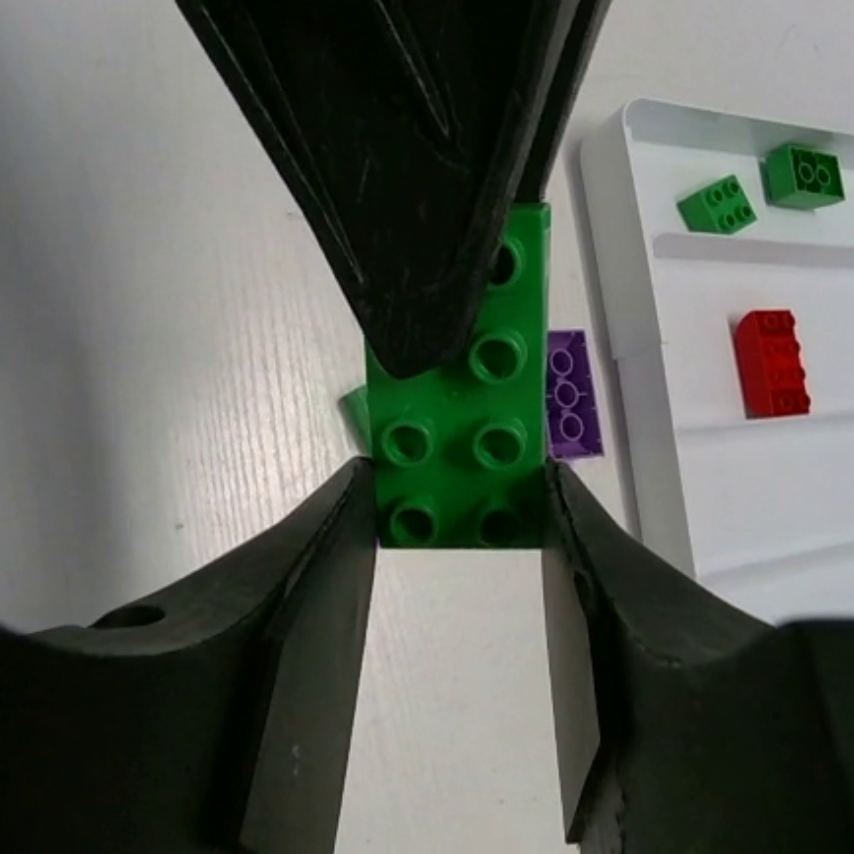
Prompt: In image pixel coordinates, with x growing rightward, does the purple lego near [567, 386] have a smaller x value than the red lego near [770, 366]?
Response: Yes

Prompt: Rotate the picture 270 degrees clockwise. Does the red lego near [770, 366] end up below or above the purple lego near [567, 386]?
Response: Above

